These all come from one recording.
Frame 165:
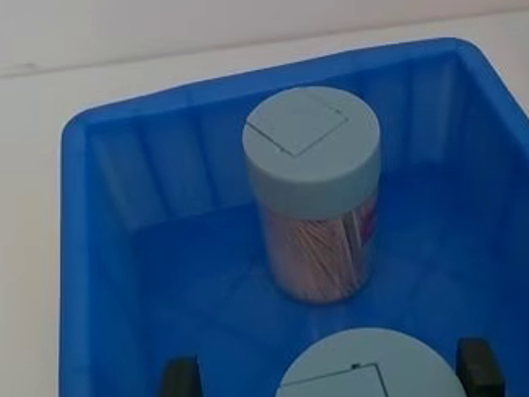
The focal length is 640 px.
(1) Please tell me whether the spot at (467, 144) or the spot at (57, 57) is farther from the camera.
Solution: The spot at (57, 57), by depth.
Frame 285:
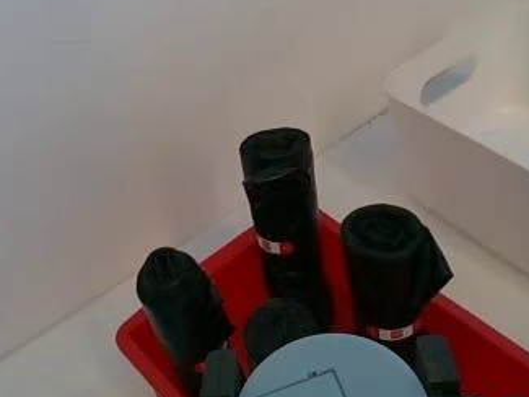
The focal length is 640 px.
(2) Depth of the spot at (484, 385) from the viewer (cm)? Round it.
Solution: Somewhere near 42 cm.
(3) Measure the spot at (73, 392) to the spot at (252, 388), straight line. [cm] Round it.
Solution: Roughly 37 cm in a straight line.
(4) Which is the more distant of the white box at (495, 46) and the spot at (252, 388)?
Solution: I think the white box at (495, 46).
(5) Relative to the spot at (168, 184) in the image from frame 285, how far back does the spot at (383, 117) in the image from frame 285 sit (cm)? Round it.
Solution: 13 cm.
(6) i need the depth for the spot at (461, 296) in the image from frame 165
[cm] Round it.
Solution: 27 cm.
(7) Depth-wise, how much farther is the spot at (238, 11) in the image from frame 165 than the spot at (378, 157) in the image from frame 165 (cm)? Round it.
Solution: About 16 cm further away.
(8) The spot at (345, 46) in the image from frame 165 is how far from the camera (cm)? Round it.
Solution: I'd say 39 cm.
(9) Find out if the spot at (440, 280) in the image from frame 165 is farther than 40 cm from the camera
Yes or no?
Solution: no
